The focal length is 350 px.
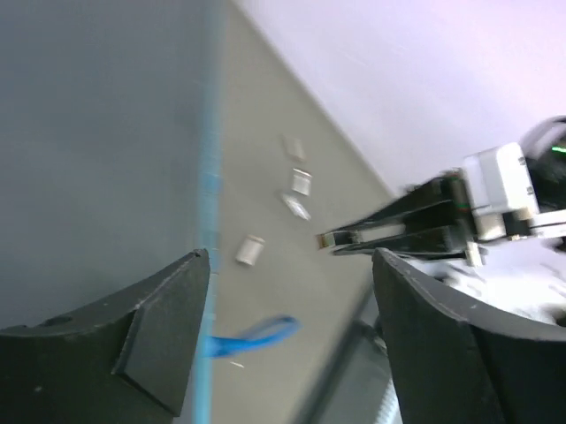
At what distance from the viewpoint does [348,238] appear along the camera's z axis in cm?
32.9

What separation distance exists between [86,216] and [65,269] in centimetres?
2.7

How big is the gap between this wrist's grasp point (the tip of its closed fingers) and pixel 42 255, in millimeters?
112

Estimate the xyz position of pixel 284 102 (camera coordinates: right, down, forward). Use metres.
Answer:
(-0.007, -0.241, 0.757)

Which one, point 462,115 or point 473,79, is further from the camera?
point 462,115

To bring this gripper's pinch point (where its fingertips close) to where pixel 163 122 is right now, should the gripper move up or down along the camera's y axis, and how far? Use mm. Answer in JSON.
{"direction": "up", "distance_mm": 75}

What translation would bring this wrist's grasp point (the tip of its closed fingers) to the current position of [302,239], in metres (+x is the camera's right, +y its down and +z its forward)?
(0.028, 0.032, 0.502)

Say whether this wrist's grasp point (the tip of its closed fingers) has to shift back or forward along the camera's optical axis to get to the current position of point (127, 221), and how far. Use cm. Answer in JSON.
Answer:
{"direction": "forward", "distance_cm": 3.3}

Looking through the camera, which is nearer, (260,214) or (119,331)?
(119,331)

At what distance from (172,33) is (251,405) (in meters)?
0.475

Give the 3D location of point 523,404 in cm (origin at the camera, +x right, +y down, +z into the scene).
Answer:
(3.9, 3.2, 5.6)

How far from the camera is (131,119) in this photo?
20.1cm

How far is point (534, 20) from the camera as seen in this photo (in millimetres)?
579

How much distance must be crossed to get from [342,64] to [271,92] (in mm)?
188

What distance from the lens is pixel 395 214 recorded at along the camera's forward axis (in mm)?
303

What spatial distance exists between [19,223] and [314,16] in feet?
2.556

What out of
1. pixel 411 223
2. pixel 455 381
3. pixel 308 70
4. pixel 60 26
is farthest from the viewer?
pixel 308 70

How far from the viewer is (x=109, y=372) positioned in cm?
7.0

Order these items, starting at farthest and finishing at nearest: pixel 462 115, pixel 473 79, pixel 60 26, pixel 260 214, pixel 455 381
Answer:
pixel 462 115 > pixel 473 79 > pixel 260 214 > pixel 60 26 > pixel 455 381

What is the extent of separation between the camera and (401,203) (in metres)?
0.299

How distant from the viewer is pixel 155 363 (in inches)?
3.63

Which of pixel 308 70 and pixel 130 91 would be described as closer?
pixel 130 91

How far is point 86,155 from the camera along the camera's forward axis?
0.589 ft

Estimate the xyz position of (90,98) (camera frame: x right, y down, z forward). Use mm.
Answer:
(-109, -63, 190)

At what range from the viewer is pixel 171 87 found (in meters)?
0.226

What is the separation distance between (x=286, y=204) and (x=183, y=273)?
0.546m

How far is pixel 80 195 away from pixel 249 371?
0.417 metres
